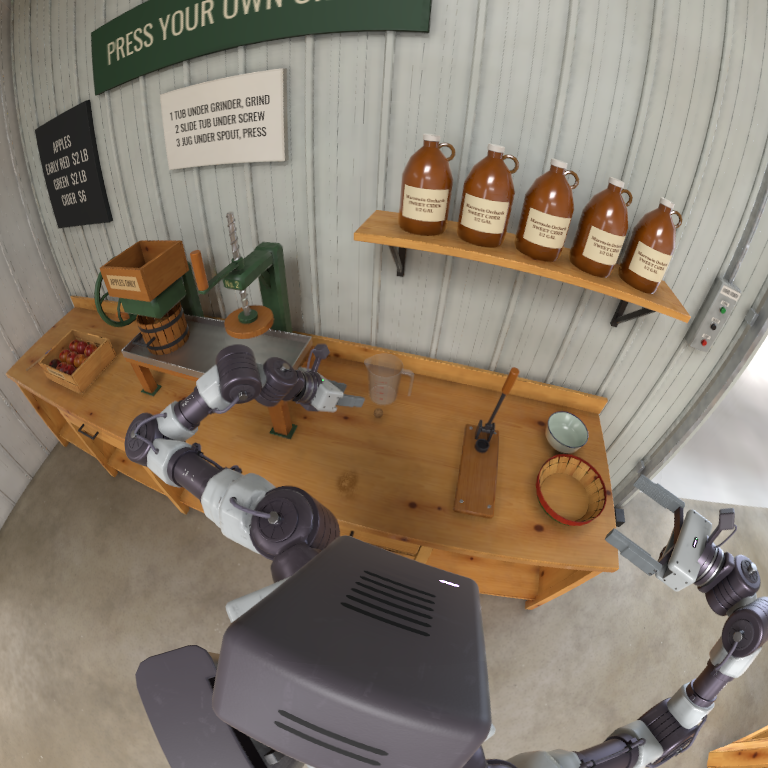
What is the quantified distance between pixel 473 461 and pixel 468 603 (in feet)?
3.130

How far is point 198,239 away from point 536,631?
7.223ft

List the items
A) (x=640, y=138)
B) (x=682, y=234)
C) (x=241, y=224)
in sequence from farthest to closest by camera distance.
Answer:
(x=241, y=224)
(x=682, y=234)
(x=640, y=138)

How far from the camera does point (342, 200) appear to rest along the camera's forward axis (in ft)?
3.302

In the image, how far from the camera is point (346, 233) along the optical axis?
1083 mm

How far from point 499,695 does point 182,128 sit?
8.090 feet

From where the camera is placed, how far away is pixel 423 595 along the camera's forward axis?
0.164m

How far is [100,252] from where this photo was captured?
1.366 meters

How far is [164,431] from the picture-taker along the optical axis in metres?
0.553

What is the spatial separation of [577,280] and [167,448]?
0.912m

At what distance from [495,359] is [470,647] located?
121.4cm

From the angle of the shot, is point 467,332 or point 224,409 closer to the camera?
point 224,409

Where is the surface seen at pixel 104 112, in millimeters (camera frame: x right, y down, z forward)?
(-1130, -1097, 842)

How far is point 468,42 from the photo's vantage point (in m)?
0.600

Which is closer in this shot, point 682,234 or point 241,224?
point 682,234

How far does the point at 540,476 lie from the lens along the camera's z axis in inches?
39.94

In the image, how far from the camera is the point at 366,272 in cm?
116.7

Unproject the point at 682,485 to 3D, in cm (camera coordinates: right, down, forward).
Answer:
(202.6, 68.9, 179.2)

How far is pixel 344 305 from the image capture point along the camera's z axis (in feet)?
4.209

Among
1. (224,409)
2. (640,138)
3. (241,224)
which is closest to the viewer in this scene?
(224,409)

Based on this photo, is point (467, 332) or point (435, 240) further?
point (467, 332)

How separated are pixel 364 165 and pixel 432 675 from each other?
1.102 m

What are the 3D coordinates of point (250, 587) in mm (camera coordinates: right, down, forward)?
(-598, 912, 1364)
